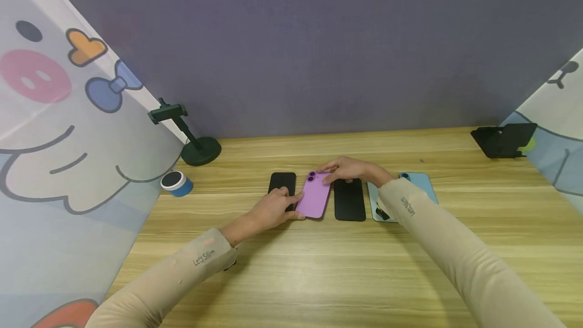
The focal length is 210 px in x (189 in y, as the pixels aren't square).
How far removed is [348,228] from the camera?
469 mm

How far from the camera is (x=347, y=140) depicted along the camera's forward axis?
63.3 centimetres

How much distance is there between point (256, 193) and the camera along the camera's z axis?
55.2 centimetres

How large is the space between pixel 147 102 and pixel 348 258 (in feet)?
2.122

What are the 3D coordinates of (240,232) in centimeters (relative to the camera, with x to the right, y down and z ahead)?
(-9.9, 14.1, 38.4)

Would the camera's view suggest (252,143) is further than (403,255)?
Yes

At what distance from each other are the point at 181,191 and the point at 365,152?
53.7 cm

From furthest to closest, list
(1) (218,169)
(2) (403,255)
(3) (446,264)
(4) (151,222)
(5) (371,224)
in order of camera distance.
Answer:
(1) (218,169), (4) (151,222), (5) (371,224), (2) (403,255), (3) (446,264)

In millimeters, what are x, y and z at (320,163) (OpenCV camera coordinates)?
(80, -1, 594)

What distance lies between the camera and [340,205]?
20.00 inches

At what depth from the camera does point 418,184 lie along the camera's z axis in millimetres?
515

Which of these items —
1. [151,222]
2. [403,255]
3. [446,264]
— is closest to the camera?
[446,264]

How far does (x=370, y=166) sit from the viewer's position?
0.431 meters

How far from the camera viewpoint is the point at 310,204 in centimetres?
50.0

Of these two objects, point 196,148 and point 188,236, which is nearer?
point 188,236

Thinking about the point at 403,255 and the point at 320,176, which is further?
the point at 320,176

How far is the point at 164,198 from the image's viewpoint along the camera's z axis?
22.61 inches

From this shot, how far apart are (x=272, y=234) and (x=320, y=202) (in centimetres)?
13.9

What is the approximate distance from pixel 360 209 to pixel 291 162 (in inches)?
9.47

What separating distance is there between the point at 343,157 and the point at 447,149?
315 mm

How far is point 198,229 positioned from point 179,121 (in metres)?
0.326

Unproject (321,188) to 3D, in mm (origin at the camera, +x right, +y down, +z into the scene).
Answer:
(71, 71, 525)

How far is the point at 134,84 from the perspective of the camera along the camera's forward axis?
50.7 centimetres
